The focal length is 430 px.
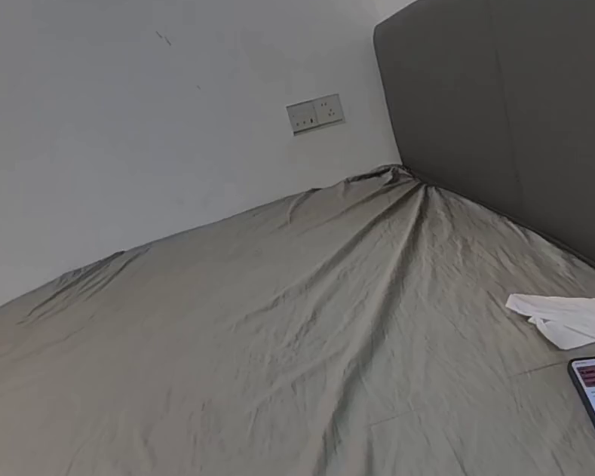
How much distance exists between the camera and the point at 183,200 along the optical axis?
146.5 cm

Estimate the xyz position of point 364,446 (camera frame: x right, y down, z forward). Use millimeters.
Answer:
(69, 205, 386)

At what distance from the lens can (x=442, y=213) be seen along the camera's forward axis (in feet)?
3.172

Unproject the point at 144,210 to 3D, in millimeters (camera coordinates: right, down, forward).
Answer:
(-529, -113, 1456)

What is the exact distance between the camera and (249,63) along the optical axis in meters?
1.364

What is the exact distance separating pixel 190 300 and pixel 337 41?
3.273 feet

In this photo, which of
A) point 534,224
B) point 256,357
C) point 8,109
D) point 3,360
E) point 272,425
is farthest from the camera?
point 8,109

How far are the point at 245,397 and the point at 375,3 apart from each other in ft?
4.389

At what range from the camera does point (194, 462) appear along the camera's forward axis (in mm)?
426

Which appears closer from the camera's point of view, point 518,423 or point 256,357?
point 518,423

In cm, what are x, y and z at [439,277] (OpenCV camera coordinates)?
(23.2, 5.8, 68.1)

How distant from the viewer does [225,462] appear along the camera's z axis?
1.358ft

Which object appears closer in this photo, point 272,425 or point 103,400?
point 272,425

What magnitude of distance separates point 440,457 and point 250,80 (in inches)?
50.97

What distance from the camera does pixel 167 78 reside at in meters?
1.345

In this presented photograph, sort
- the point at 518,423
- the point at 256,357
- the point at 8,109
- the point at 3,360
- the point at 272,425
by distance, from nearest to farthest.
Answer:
1. the point at 518,423
2. the point at 272,425
3. the point at 256,357
4. the point at 3,360
5. the point at 8,109

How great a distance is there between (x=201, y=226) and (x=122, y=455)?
3.451 feet

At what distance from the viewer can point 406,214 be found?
1.012m

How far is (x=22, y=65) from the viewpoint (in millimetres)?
1251

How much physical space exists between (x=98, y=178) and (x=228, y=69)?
566mm

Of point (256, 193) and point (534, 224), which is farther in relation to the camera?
point (256, 193)

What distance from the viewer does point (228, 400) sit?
52.1 centimetres

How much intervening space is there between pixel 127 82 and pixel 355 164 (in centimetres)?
81.3
